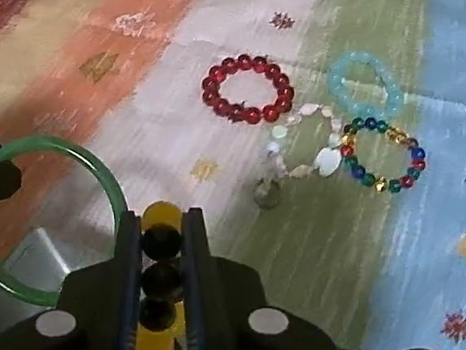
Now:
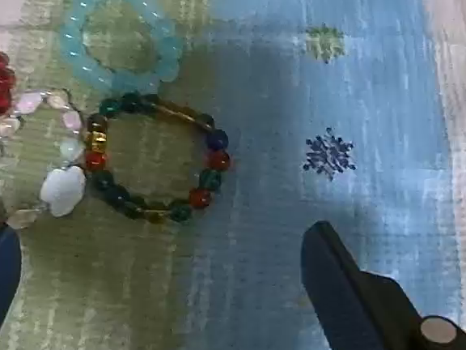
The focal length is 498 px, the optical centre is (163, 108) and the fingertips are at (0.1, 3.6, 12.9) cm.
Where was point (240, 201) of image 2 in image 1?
[427, 189]
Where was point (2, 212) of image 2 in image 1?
[287, 166]
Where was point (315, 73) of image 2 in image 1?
out of view
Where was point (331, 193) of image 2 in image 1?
out of view
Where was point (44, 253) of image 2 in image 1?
[308, 196]
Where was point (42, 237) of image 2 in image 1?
[308, 186]
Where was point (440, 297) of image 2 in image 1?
out of view
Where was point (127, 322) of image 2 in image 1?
[354, 245]
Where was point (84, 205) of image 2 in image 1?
[338, 172]
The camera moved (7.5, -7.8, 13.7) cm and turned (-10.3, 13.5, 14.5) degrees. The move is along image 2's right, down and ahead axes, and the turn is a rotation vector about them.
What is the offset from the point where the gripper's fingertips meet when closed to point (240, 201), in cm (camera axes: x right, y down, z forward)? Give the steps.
In image 1: (427, 189)
Lens distortion: large, but it mostly cancels out here
With the camera's turn undone = (427, 189) rotated by (10.3, -13.5, -14.5) degrees = (291, 48)
Disparity in y = 48 − 201 = -153 px
Pixels from centre = 48 − 108 = -60 px
Depth = (focal length × move down − pixels from centre × move ahead) / disparity = (498 × (-7.8) − (-60) × 13.7) / (-153) = (-3884.4 − (-822)) / (-153) = -3062.4 / (-153) = 20.0 cm
Right of the camera = (x − centre x) × depth / focal length = (240 − 163) × 20.0 / 498 = 3.1 cm
Down from the camera = (y − centre y) × depth / focal length = (201 − 108) × 20.0 / 498 = 3.7 cm
From the fingertips = (right, down, depth) − fingertips = (3.1, 3.7, 20.0) − (0.1, 3.6, 12.9) = (3.0, 0.1, 7.1) cm
Between the fingers? no
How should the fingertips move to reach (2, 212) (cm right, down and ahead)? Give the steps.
In image 1: (287, 166)
Lens distortion: too large to triangulate
Depth ≈ 21.3 cm
Right of the camera ≈ -7.3 cm
Down from the camera ≈ 4.7 cm
From the fingertips = (right, down, depth) − fingertips = (-7.3, 4.7, 21.3) − (0.1, 3.6, 12.9) = (-7.4, 1.1, 8.4) cm
Between the fingers? no
